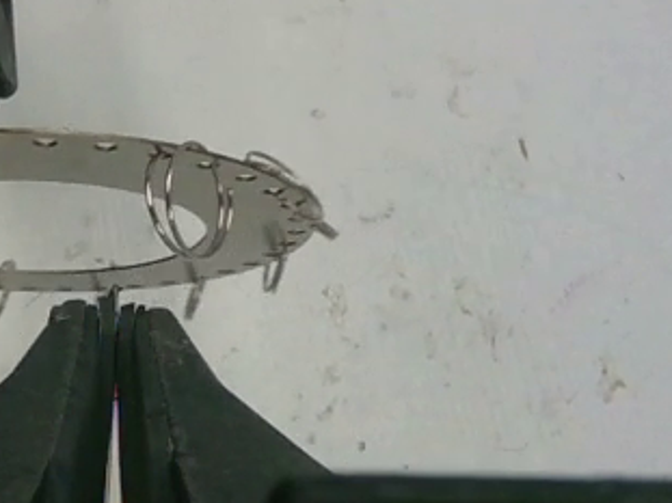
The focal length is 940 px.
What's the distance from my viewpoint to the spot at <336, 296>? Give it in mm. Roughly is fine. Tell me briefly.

449 millimeters.

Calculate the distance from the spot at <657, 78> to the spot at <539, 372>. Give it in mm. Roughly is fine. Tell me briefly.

Roughly 196 millimeters in a straight line.

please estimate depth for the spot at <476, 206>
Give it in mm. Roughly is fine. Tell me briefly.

About 492 millimeters from the camera.

